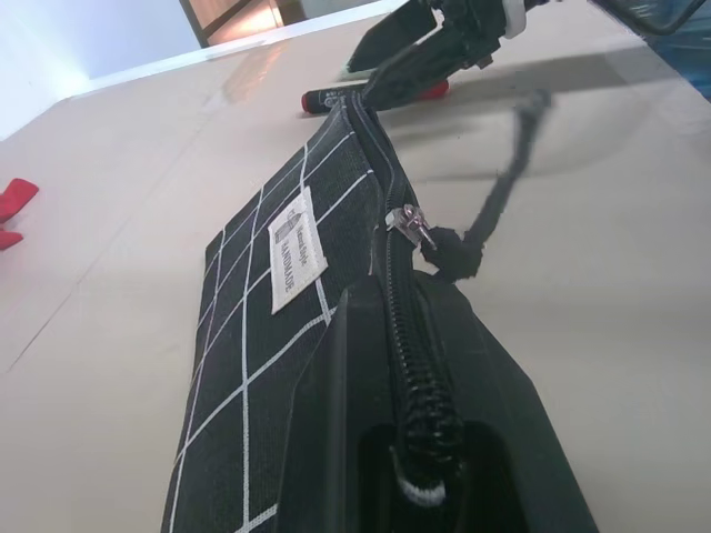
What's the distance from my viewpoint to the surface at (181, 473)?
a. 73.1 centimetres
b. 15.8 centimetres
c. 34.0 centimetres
b. 15.8 centimetres
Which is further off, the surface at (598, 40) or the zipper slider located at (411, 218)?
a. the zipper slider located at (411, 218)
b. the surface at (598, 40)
b. the surface at (598, 40)
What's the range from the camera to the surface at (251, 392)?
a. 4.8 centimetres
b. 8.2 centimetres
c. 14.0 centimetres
c. 14.0 centimetres
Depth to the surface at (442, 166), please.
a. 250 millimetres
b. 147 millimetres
a. 250 millimetres
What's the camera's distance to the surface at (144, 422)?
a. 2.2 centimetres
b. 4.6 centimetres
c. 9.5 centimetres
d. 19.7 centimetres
d. 19.7 centimetres
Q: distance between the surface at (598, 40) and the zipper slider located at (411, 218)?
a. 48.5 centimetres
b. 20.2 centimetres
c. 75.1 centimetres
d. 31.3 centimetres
d. 31.3 centimetres
